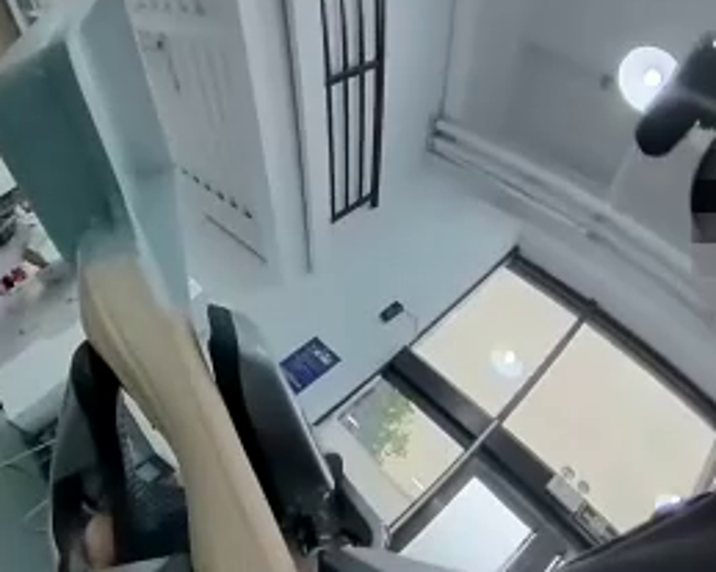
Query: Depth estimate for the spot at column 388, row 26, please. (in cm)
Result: 310.1 cm, roughly.
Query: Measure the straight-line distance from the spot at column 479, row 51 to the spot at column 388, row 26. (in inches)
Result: ~50.9 in
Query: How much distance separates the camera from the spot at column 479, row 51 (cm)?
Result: About 395.4 cm from the camera.
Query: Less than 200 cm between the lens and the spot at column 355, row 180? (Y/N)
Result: N
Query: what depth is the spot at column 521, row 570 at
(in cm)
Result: Close to 239.6 cm.
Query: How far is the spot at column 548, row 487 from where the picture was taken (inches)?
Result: It's about 105.5 in away.
